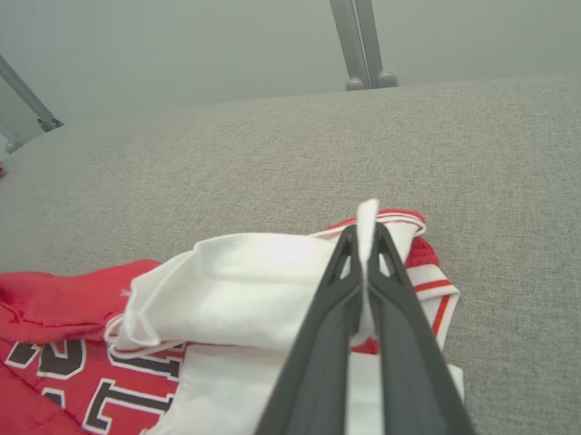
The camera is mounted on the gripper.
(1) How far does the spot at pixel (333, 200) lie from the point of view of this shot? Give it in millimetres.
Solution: About 255 millimetres from the camera.
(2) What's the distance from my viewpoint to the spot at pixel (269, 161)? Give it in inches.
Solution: Its depth is about 12.5 inches.
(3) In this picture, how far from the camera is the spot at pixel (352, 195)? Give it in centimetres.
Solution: The camera is 25.1 centimetres from the spot at pixel (352, 195).
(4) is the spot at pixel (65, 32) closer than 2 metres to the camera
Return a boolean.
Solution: True
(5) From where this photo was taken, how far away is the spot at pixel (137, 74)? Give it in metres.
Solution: Around 0.915 metres.
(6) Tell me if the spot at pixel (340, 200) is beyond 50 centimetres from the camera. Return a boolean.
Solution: False
